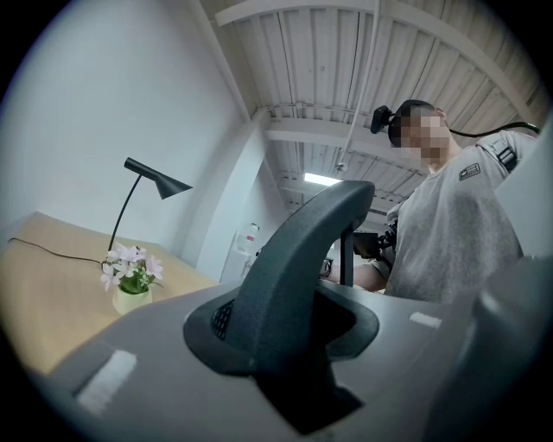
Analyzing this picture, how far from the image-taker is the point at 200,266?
1.152 meters

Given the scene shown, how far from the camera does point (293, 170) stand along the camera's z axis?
304.7 cm

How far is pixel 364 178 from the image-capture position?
2.421m

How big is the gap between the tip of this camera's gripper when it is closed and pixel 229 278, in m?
1.892

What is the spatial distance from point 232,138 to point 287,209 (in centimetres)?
376.2

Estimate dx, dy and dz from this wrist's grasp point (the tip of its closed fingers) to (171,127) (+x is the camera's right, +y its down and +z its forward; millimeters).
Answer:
(-847, -762, 625)

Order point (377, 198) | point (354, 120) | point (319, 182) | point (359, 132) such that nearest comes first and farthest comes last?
point (354, 120) → point (359, 132) → point (319, 182) → point (377, 198)

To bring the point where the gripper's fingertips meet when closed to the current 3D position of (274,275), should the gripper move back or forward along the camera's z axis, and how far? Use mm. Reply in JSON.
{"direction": "back", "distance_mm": 43}

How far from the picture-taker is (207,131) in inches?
42.82

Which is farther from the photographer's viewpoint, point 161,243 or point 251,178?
point 251,178

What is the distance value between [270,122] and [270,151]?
681 millimetres

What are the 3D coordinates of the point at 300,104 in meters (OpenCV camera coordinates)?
(0.298, -1.483, 1.397)

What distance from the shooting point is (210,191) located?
1300 mm

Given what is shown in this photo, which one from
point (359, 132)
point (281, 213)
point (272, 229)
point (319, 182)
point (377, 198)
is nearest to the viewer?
point (359, 132)

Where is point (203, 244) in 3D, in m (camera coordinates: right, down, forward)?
(-0.719, 0.273, 1.150)

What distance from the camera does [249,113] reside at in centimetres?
148.6

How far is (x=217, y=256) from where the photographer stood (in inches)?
54.74

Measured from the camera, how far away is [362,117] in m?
1.285

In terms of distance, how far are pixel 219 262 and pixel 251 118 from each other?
1943mm

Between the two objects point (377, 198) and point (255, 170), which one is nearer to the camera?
point (255, 170)

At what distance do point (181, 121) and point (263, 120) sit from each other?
1153 mm

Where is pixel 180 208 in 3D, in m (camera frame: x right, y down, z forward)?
(-0.915, -0.077, 1.055)

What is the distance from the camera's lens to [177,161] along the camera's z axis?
2.962ft

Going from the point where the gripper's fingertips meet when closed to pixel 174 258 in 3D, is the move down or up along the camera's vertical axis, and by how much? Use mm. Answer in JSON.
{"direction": "down", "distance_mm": 255}

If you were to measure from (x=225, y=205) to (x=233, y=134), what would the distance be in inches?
36.76

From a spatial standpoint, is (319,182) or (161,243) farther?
(319,182)

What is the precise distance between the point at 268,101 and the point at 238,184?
1.302 m
